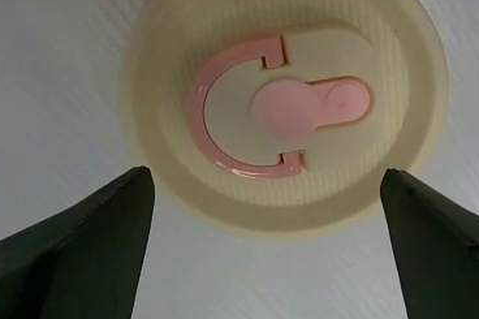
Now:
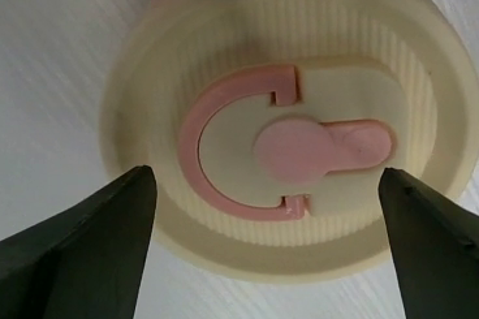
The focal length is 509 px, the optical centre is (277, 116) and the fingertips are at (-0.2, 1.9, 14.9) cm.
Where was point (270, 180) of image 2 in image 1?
[267, 139]
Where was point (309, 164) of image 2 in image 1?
[300, 121]
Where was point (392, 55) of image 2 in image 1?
[362, 19]
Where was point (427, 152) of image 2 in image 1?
[403, 106]
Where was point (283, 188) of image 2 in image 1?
[279, 145]
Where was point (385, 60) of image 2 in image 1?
[357, 23]
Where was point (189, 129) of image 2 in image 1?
[194, 98]
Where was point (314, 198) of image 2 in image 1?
[308, 154]
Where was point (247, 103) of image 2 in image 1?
[242, 68]
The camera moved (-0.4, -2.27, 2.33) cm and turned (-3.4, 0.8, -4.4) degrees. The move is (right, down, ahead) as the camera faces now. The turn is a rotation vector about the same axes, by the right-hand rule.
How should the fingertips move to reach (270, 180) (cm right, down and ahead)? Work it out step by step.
In image 1: (267, 139)
Lens distortion: small
With the camera's turn undone = (267, 139) rotated by (3.4, -0.8, 4.4) degrees = (259, 108)
Shift in y = 108 - 180 = -72 px
Pixels from centre = 108 - 116 = -8 px
Depth = (focal length × move down - pixels from centre × move ahead) / shift = (509 × (-2.27) - (-8) × 2.33) / (-72) = (-1155.43 - (-18.64)) / (-72) = -1136.79 / (-72) = 15.8 cm
Right of the camera = (x - centre x) × depth / focal length = (270 - 277) × 15.8 / 509 = -0.2 cm
Down from the camera = (y - centre y) × depth / focal length = (180 - 116) × 15.8 / 509 = 2.0 cm
Offset = (right, down, depth) - fingertips = (-0.2, 2.0, 15.8) - (-0.2, 1.9, 14.9) = (0.0, 0.1, 0.9) cm
If I closed now, would that point be between the fingertips? maybe
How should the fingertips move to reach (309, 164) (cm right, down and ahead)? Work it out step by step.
In image 1: (300, 121)
Lens distortion: small
With the camera's turn undone = (300, 121) rotated by (3.4, -0.8, 4.4) degrees = (294, 92)
Shift in y = 92 - 164 = -72 px
Pixels from centre = 92 - 116 = -24 px
Depth = (focal length × move down - pixels from centre × move ahead) / shift = (509 × (-2.27) - (-24) × 2.33) / (-72) = (-1155.43 - (-55.92)) / (-72) = -1099.51 / (-72) = 15.3 cm
Right of the camera = (x - centre x) × depth / focal length = (309 - 277) × 15.3 / 509 = 1.0 cm
Down from the camera = (y - centre y) × depth / focal length = (164 - 116) × 15.3 / 509 = 1.4 cm
Offset = (right, down, depth) - fingertips = (1.0, 1.4, 15.3) - (-0.2, 1.9, 14.9) = (1.2, -0.5, 0.4) cm
If I closed now, would that point be between the fingertips? maybe
